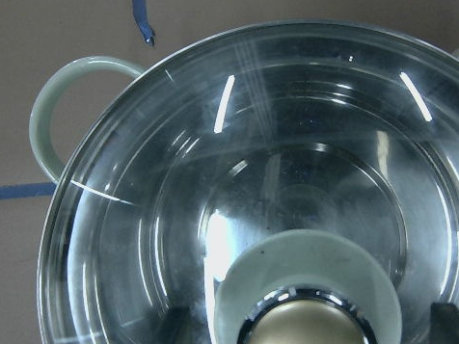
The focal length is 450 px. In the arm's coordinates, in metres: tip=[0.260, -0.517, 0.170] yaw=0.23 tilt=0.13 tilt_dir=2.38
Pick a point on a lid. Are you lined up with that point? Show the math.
Lid: pixel (439, 194)
Where the gripper would land: (308, 322)
Offset right in the picture ≈ 0.075 m
Offset up in the picture ≈ 0.038 m
Picture right, in the arm's axes = (cos(yaw), sin(yaw)) = (cos(0.23), sin(0.23)) = (0.974, 0.228)
Picture up, in the arm's axes = (-sin(yaw), cos(yaw)) = (-0.228, 0.974)
Move = offset right × picture right + offset up × picture up = 0.075 × (0.974, 0.228) + 0.038 × (-0.228, 0.974) = (0.064, 0.054) m
New position = tip + move = (0.260, -0.517) + (0.064, 0.054) = (0.324, -0.463) m
Length of the move = √(0.064² + 0.054²) = 0.084 m
Lined up (within 0.02 m)? 0.084 ≥ 0.02, so no
